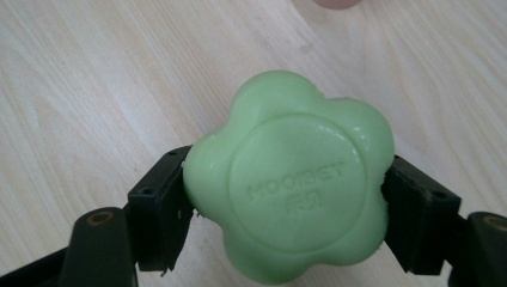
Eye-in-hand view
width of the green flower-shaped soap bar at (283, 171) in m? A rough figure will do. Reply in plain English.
To grasp the green flower-shaped soap bar at (283, 171), the gripper must open about 0.06 m.
